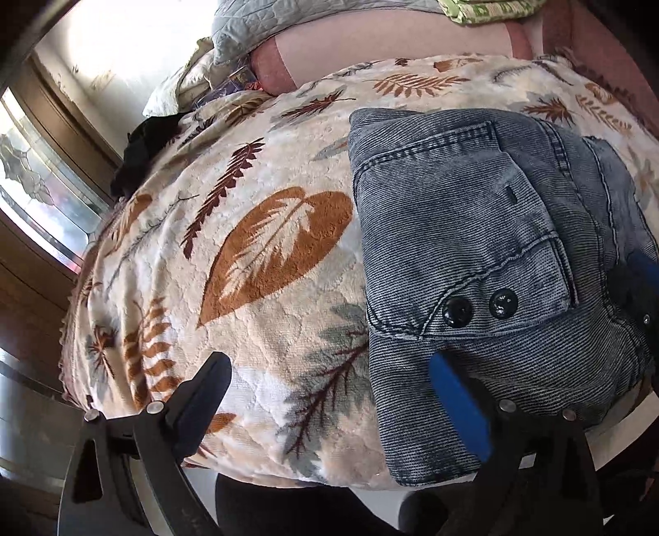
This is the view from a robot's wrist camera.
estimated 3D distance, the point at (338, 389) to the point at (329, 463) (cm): 5.1
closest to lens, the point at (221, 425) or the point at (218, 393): point at (218, 393)
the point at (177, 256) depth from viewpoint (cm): 24.8
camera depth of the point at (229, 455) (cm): 14.8
